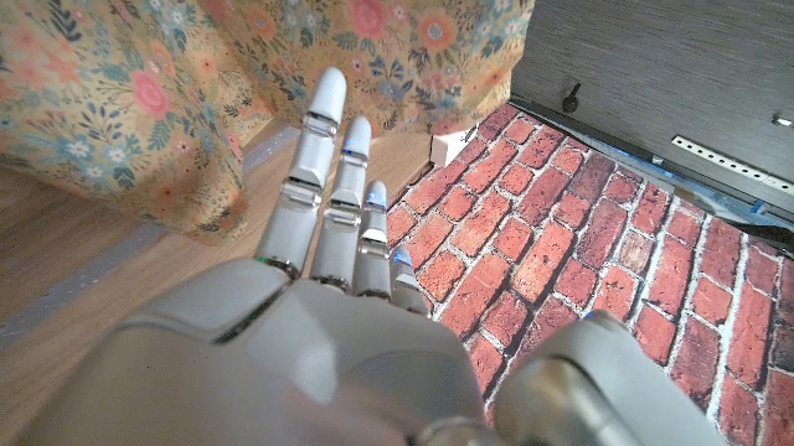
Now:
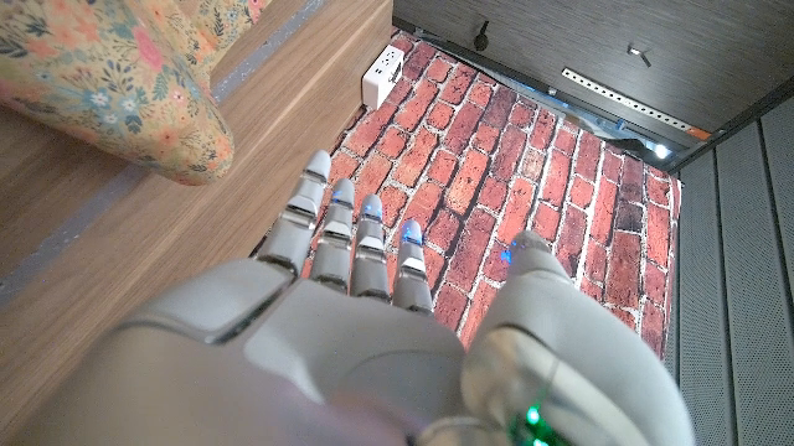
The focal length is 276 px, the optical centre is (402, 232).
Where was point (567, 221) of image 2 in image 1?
[688, 339]
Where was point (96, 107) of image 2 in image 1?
[75, 158]
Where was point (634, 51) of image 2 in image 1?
[783, 121]
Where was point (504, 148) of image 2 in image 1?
[595, 225]
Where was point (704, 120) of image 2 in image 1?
out of view
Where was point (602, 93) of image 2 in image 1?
[730, 167]
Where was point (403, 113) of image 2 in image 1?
[473, 173]
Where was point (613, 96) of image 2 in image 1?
[748, 172]
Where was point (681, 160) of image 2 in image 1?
out of view
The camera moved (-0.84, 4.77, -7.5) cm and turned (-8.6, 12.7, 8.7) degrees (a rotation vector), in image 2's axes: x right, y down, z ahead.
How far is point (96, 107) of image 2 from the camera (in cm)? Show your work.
Match in image 1: (75, 158)
Lens distortion: small, but non-square pixels can throw off triangulation
Depth by eye ≈ 17.0 cm
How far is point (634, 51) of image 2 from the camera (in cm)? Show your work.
Match in image 1: (783, 121)
Lens distortion: small, but non-square pixels can throw off triangulation
Depth by eye ≈ 141.7 cm
